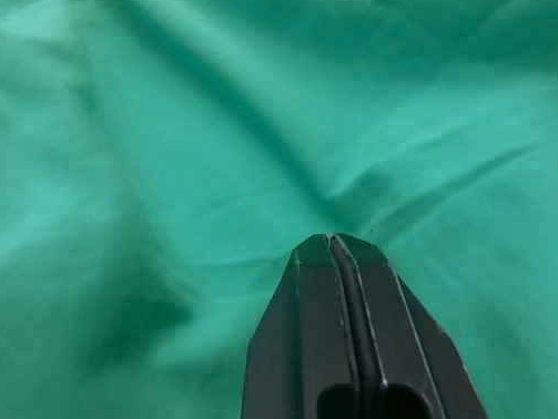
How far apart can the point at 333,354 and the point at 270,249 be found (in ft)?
0.15

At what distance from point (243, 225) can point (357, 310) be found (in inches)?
1.83

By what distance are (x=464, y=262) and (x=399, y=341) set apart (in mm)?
36

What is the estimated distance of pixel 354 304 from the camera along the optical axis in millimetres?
69

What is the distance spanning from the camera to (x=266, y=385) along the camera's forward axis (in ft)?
0.20

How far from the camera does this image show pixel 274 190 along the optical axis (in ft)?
0.36

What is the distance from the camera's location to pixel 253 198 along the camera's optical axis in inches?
4.33

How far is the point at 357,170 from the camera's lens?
0.342 ft

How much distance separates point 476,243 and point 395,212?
18 mm

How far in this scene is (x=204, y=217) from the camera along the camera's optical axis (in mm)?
110

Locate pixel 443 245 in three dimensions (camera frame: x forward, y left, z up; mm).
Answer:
(94, -35, -8)

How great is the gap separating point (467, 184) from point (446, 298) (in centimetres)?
2.6

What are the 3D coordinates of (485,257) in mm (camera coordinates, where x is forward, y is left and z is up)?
(89, -42, -10)

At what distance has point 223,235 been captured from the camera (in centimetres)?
10.6

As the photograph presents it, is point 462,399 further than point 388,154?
No

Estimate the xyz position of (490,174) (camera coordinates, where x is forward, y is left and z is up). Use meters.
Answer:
(0.094, -0.046, 0.008)

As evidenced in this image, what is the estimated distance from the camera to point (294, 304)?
2.77 inches

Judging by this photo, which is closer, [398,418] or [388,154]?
[398,418]

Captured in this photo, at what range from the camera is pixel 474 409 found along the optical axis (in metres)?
0.06

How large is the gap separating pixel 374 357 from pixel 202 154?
0.08m
